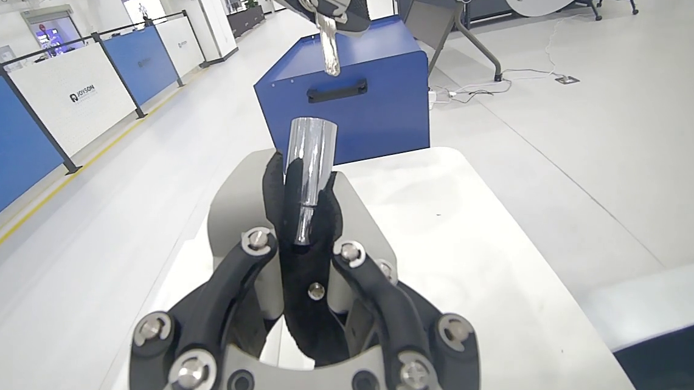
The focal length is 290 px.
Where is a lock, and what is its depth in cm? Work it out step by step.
Pixel: (306, 175)
Endpoints: (301, 245), (315, 118)
Size in pixels = √((315 − 301)² + (245 − 118)²) = 128 px
Real size ≈ 5.2 cm
Distance from the camera = focal length × real size ÷ size in pixels = 290 × 5.2 ÷ 128 = 11.8 cm
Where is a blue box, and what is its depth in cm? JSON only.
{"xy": [348, 98], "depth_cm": 69.2}
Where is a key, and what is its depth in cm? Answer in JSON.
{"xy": [329, 47], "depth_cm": 14.0}
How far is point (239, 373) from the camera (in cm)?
6.2
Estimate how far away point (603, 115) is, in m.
1.588
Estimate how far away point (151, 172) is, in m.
2.438
